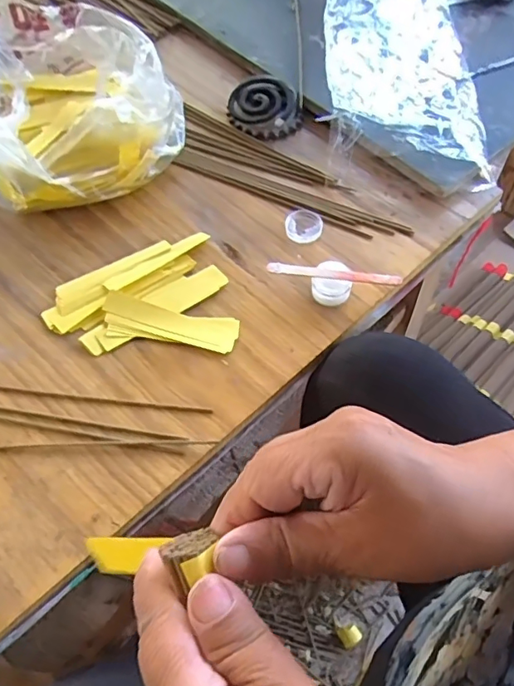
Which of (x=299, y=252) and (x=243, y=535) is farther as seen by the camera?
(x=299, y=252)

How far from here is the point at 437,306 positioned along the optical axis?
3.186 feet

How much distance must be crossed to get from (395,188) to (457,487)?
1.482 feet

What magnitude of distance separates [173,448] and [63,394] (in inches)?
4.19

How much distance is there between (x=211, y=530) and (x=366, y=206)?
17.52 inches

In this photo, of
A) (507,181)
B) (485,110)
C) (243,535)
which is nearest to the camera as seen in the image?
(243,535)

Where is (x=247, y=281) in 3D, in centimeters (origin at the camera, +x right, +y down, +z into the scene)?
(-0.7, -5.7, 50.7)

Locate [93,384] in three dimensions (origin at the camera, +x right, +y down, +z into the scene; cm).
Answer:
(-13.7, 3.8, 45.0)

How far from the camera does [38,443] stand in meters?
0.420

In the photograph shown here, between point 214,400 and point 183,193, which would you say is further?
point 183,193

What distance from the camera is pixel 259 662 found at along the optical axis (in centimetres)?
15.4

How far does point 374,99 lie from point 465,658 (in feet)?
1.877

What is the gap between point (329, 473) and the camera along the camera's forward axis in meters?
0.170

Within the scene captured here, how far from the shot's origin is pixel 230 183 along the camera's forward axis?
0.577m

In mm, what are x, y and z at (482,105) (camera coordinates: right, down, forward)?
(260, -270, 599)

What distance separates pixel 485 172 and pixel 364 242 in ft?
0.524

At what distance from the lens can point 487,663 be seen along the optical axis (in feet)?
0.628

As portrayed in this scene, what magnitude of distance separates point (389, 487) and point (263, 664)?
0.069m

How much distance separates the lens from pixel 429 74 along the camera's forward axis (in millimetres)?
604

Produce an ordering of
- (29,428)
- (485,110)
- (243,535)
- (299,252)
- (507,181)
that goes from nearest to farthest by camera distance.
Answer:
(243,535)
(29,428)
(299,252)
(485,110)
(507,181)

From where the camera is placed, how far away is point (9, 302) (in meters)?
0.502

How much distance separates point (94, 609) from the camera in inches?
28.73
